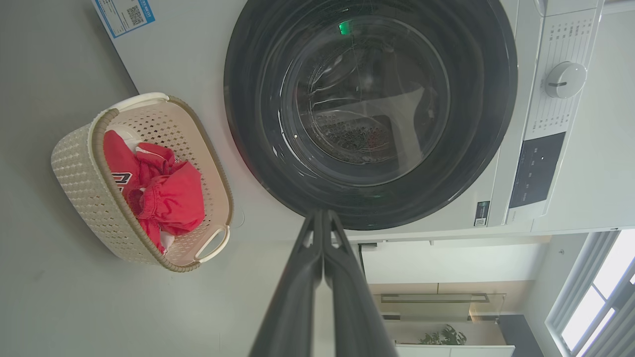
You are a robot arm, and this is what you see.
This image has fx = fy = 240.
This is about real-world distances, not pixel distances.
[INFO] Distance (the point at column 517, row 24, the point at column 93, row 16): 27 in.
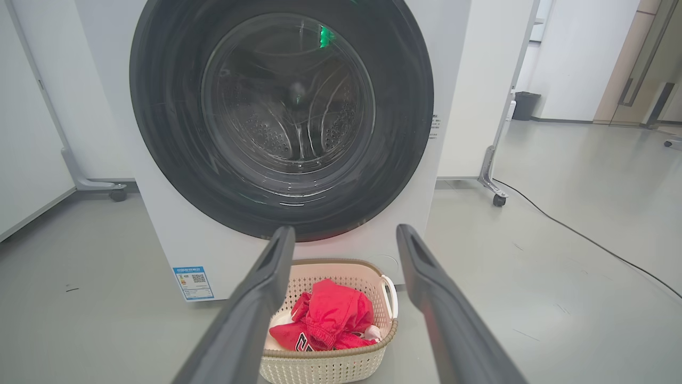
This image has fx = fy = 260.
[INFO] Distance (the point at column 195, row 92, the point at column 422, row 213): 20 in.
